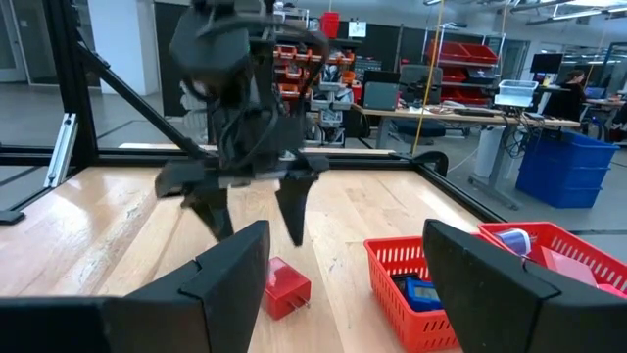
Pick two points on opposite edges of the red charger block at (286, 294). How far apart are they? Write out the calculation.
Physical size ≈ 5.0 cm
Edges: (283, 316), (291, 267)
Size in pixels = √((291 - 283)² + (316 - 267)²) = 50 px
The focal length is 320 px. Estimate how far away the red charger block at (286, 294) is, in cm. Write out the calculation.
Depth = focal length × physical size / size in pixels = 320 × 5.0 / 50 = 32.0 cm
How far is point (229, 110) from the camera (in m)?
0.290
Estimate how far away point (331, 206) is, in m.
0.559
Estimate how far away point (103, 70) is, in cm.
60.5
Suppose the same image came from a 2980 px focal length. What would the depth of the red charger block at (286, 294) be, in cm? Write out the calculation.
Depth = focal length × physical size / size in pixels = 2980 × 5.0 / 50 = 298.0 cm
